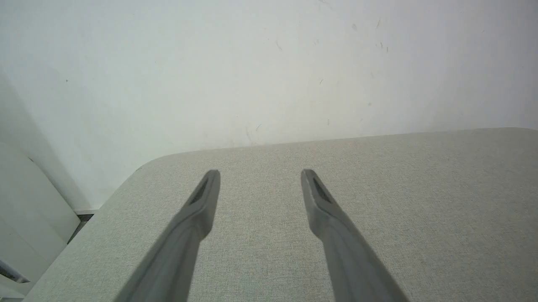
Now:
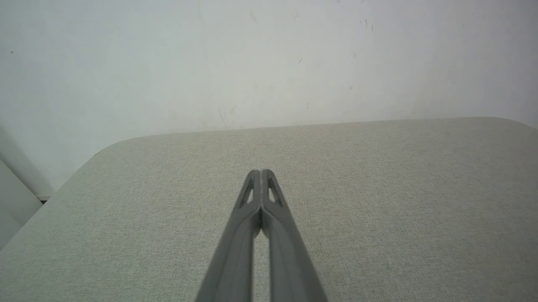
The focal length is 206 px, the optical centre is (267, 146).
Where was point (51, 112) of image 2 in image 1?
[95, 132]
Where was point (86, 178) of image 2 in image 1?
[134, 189]
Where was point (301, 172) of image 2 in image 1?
[332, 180]
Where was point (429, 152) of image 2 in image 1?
[452, 160]
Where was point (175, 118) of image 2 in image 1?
[205, 136]
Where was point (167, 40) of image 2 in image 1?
[202, 67]
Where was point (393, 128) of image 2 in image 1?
[415, 140]
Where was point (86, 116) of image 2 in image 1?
[126, 135]
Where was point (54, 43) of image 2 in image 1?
[104, 72]
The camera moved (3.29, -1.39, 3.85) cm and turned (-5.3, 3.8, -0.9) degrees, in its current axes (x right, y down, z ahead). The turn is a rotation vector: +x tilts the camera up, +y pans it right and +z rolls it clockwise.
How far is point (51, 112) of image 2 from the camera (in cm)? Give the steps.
In image 1: (95, 132)
Lens distortion: too large to triangulate
Estimated depth: about 60.4 cm
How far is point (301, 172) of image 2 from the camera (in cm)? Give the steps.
In image 1: (332, 180)
Lens distortion: small
With the camera's turn undone = (332, 180) rotated by (5.3, -3.8, 0.9) degrees = (316, 161)
Disparity in x = 316 - 301 = 15 px
Pixels from centre = 316 - 267 = 49 px
Depth = (focal length * move right - pixels from centre * move ahead) / disparity = (206 * 3.29 - 49 * 3.85) / 15 = (677.74 - 188.65) / 15 = 489.09 / 15 = 32.6 cm
